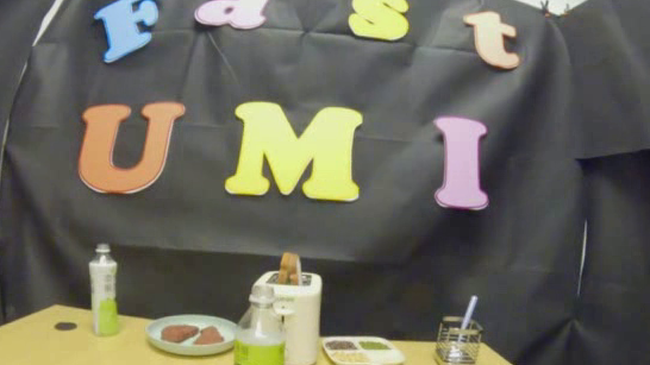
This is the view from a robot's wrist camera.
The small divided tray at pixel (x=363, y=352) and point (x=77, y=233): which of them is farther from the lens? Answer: point (x=77, y=233)
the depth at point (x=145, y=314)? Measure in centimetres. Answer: about 86.1 cm
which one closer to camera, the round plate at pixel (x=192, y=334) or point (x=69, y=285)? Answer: the round plate at pixel (x=192, y=334)
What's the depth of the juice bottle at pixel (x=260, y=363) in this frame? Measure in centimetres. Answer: about 38.4 cm
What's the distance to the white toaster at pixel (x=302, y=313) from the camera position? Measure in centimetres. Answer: about 62.2 cm
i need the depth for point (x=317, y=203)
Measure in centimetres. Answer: about 97.1 cm
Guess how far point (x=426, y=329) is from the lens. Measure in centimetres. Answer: about 91.1 cm
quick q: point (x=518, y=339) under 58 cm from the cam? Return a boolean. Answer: false
